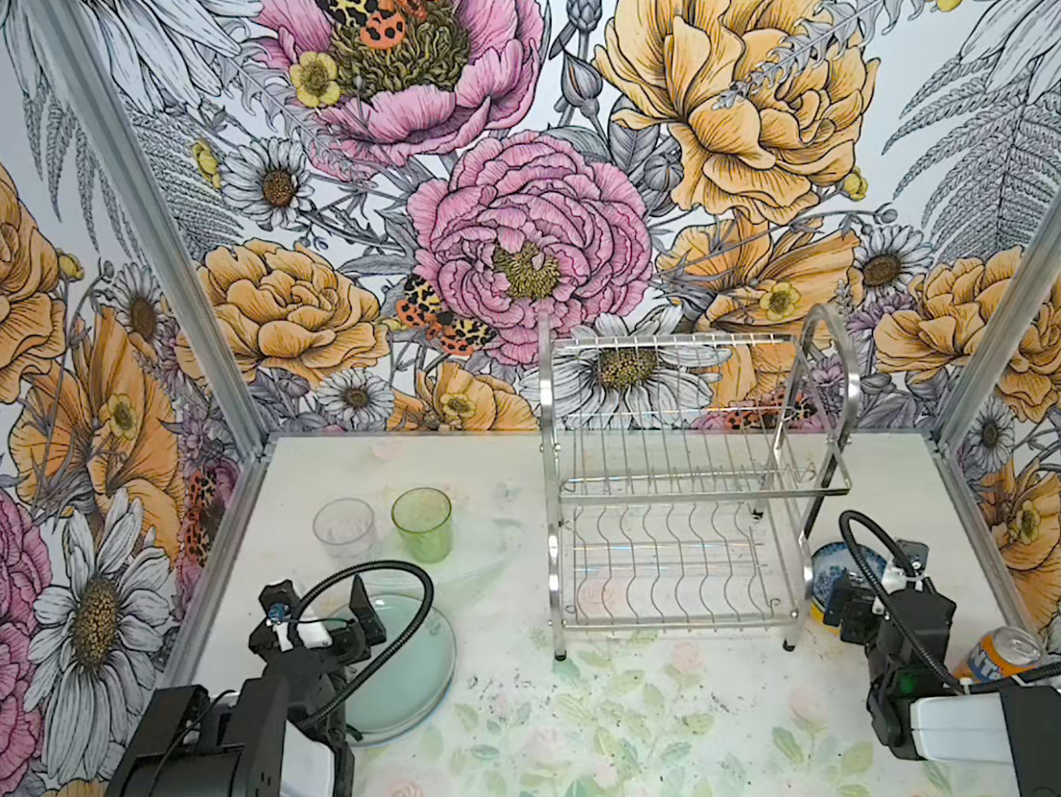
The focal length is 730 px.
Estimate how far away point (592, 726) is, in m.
0.92
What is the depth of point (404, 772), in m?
0.88
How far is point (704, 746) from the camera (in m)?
0.90
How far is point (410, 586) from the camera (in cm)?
105.5
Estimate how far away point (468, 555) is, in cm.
109.5
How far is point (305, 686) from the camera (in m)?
0.70
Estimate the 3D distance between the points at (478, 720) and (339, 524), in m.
0.35
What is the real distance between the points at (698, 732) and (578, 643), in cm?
19.1
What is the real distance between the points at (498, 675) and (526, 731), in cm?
8.3
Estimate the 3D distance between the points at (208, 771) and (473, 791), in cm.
44.1
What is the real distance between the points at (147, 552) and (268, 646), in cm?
29.7
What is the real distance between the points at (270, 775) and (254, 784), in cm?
3.1
